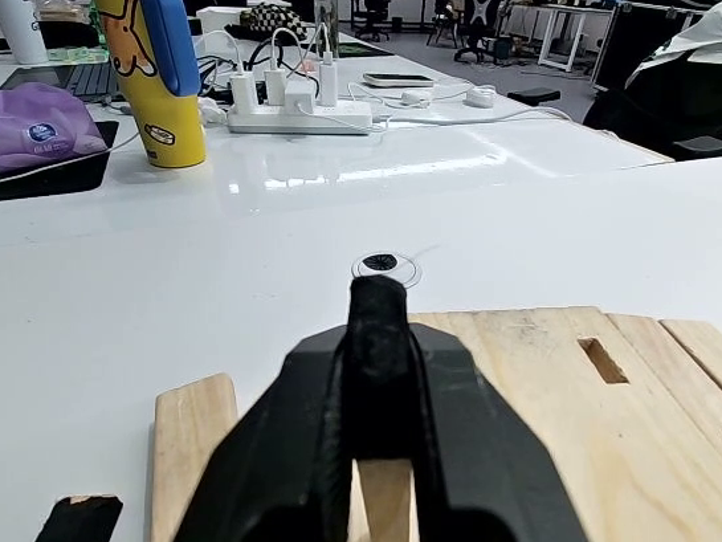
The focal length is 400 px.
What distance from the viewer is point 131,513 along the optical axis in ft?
0.565

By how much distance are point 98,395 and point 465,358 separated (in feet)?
0.761

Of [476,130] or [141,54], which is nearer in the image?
[141,54]

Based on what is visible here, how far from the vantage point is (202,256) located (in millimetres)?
350

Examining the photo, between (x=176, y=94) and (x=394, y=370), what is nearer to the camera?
(x=394, y=370)

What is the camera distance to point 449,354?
76mm

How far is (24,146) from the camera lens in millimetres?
493

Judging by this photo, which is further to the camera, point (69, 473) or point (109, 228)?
point (109, 228)

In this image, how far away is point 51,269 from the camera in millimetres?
331

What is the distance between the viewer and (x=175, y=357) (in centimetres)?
25.2

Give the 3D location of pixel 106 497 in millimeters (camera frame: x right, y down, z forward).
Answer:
(-113, 101, 174)

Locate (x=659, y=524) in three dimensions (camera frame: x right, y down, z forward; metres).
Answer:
(0.118, 0.100, 0.146)

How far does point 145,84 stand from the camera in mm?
473

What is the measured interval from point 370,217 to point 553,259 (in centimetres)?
17.8

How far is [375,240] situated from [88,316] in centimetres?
23.0

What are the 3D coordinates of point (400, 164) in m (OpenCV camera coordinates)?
(0.054, -0.140, 0.549)

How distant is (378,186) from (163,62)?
0.255 metres

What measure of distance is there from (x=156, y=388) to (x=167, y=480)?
7.7 cm

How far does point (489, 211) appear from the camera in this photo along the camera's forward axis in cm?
43.4

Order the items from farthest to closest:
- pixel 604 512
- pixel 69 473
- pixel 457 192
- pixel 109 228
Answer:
pixel 457 192 → pixel 109 228 → pixel 69 473 → pixel 604 512

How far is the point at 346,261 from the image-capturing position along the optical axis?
13.67 inches

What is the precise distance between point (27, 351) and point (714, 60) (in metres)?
2.030

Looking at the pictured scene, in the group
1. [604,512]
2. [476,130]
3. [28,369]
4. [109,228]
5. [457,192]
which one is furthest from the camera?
[476,130]
